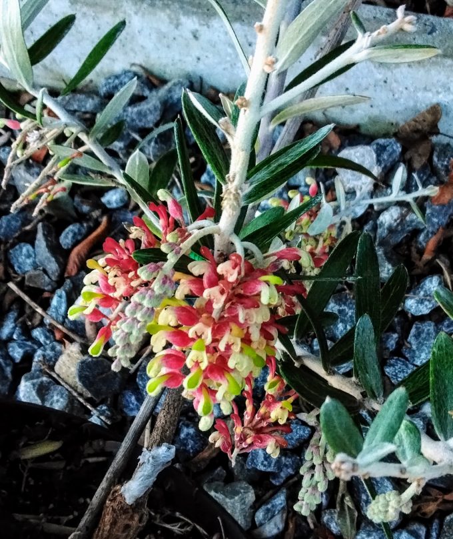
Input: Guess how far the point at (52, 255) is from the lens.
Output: About 53.3 cm.
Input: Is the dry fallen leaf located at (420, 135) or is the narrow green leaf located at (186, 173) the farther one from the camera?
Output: The dry fallen leaf.
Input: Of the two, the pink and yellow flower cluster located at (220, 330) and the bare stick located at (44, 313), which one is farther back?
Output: The bare stick.
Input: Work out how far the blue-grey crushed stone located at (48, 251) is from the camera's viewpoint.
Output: About 53.3 cm.
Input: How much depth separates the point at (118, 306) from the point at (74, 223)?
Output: About 21.9 cm.
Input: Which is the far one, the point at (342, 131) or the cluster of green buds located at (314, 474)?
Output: The point at (342, 131).
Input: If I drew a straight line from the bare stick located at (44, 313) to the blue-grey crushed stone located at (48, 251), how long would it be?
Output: About 4.1 cm.
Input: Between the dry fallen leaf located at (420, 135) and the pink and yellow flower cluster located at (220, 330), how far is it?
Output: About 28.3 cm.
